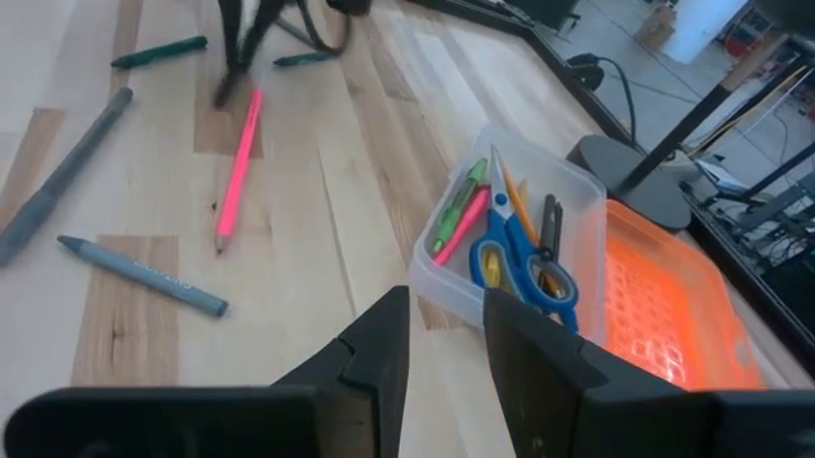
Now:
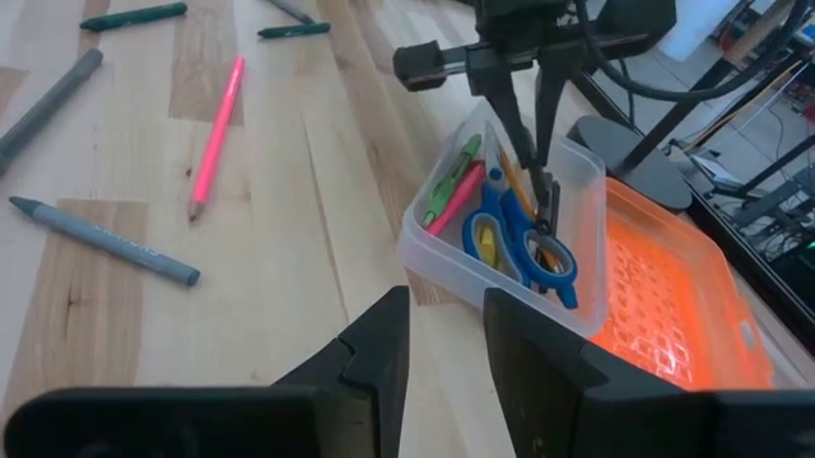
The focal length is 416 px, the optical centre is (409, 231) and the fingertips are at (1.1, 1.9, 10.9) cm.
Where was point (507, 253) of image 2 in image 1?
[511, 279]
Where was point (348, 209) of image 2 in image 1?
[361, 239]
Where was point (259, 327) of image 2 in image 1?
[282, 354]
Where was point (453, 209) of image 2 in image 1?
[460, 236]
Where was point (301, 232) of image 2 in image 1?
[318, 262]
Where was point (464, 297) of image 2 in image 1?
[471, 321]
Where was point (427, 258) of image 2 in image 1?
[437, 287]
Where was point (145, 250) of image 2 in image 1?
[179, 284]
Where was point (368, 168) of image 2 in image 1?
[379, 198]
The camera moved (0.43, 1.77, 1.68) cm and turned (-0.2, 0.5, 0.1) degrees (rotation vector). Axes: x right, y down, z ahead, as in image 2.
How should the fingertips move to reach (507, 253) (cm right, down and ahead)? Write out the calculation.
Match in image 1: (511, 279)
Lens distortion: small
With the camera's turn undone = (511, 279) rotated by (0.2, -0.5, -0.1) degrees = (507, 277)
Parallax in y = 277 - 253 = 24 px
Pixels from centre = 277 - 231 = 46 px
Depth = (focal length * move down - pixels from centre * move ahead) / parallax = (416 * 1.77 - 46 * 1.68) / 24 = (736.32 - 77.28) / 24 = 659.04 / 24 = 27.5 cm
Right of the camera = (x - centre x) * depth / focal length = (507 - 409) * 27.5 / 416 = 6.5 cm
Down from the camera = (y - centre y) * depth / focal length = (253 - 231) * 27.5 / 416 = 1.5 cm
Offset = (right, down, depth) - fingertips = (6.5, 1.5, 27.5) - (1.1, 1.9, 10.9) = (5.4, -0.4, 16.6) cm
Between the fingers? no
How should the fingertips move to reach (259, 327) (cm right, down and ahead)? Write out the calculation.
Match in image 1: (282, 354)
Lens distortion: small
With the camera's turn undone = (282, 354) rotated by (0.2, -0.5, -0.1) degrees = (278, 353)
Parallax in y = 353 - 327 = 26 px
Pixels from centre = 353 - 231 = 122 px
Depth = (focal length * move down - pixels from centre * move ahead) / parallax = (416 * 1.77 - 122 * 1.68) / 26 = (736.32 - 204.96) / 26 = 531.36 / 26 = 20.4 cm
Right of the camera = (x - centre x) * depth / focal length = (259 - 409) * 20.4 / 416 = -7.4 cm
Down from the camera = (y - centre y) * depth / focal length = (327 - 231) * 20.4 / 416 = 4.7 cm
Offset = (right, down, depth) - fingertips = (-7.4, 4.7, 20.4) - (1.1, 1.9, 10.9) = (-8.5, 2.8, 9.5) cm
Between the fingers? no
